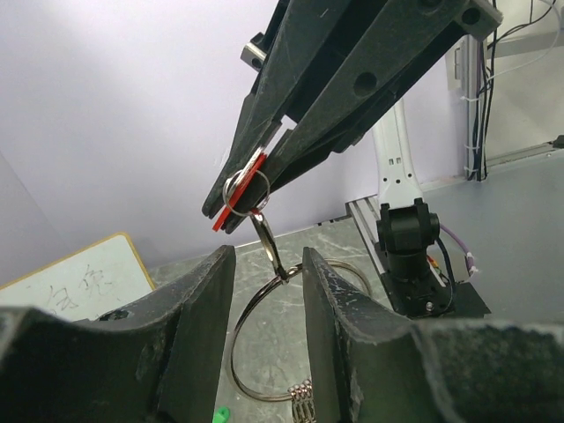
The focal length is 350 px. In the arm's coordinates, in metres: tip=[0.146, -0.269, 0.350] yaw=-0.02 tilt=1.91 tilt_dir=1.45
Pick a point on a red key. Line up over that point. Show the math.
Red key: pixel (232, 199)
Going straight down, the gripper lands at: (284, 257)
Offset right in the image: about -0.010 m
Offset up in the image: about -0.005 m, ignoring height (the point only appears above the landing spot because of the viewpoint)
Image right, in the arm's axes = (cos(yaw), sin(yaw)) = (cos(-0.02), sin(-0.02)) = (1.000, -0.020)
Image up, in the arm's axes = (-sin(yaw), cos(yaw)) = (0.020, 1.000)
Move = offset right * image right + offset up * image up = -0.010 * (1.000, -0.020) + (-0.005) * (0.020, 1.000) = (-0.010, -0.005) m
New position = tip + move = (0.146, -0.269) + (-0.010, -0.005) = (0.136, -0.274) m
Distance to move = sqrt((-0.010)^2 + (-0.005)^2) = 0.011 m
Lined up before moving (within 0.02 m)? 0.011 < 0.02, so yes
